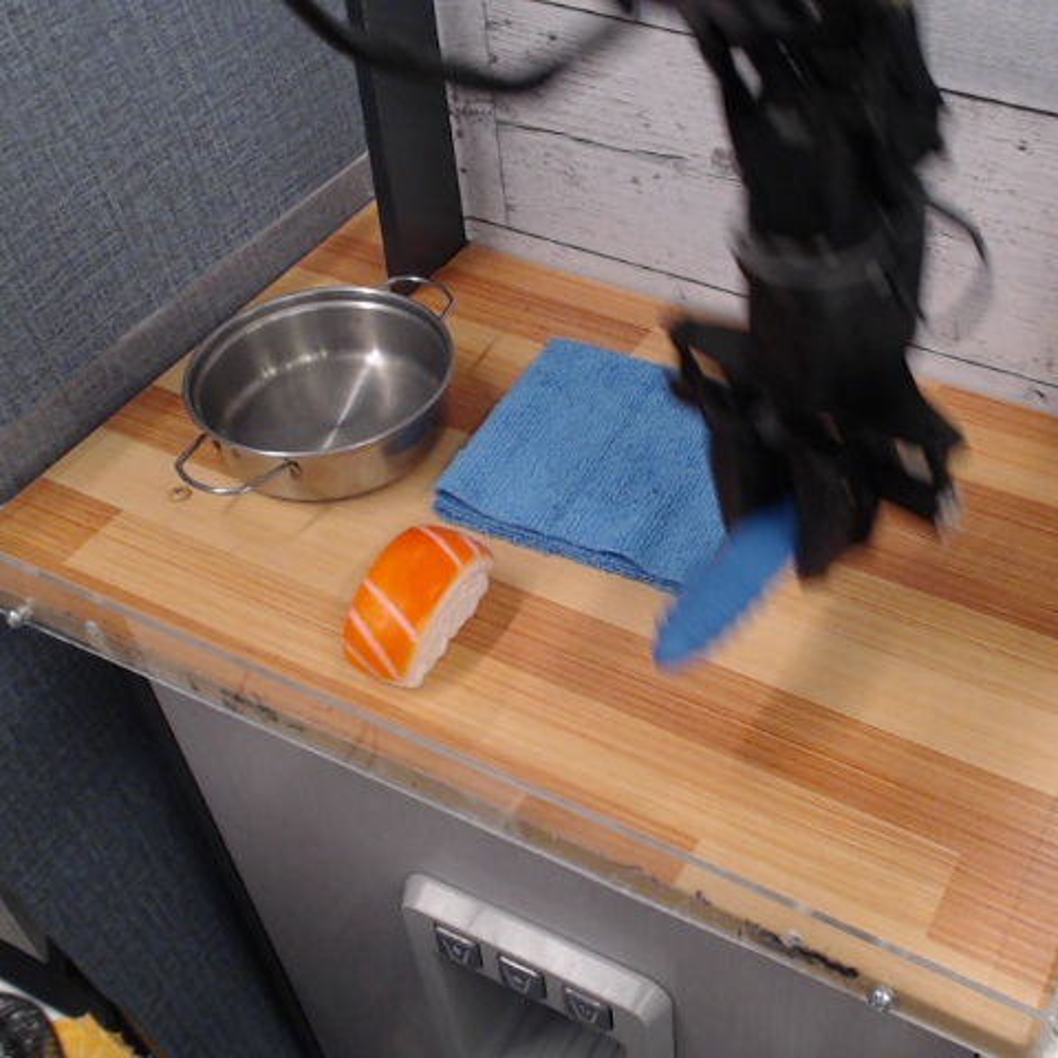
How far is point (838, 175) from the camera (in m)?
0.325
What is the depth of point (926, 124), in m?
0.338
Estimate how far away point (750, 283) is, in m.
0.362
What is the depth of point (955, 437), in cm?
36.1
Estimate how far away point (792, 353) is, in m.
0.364
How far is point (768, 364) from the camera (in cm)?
37.4
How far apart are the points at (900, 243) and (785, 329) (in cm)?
3.9
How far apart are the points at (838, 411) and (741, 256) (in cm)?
5.2
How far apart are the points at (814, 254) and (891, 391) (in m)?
0.053
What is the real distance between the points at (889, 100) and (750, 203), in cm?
4.7
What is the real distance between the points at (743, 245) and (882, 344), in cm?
5.3
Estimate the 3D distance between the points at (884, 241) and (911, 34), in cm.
5.6
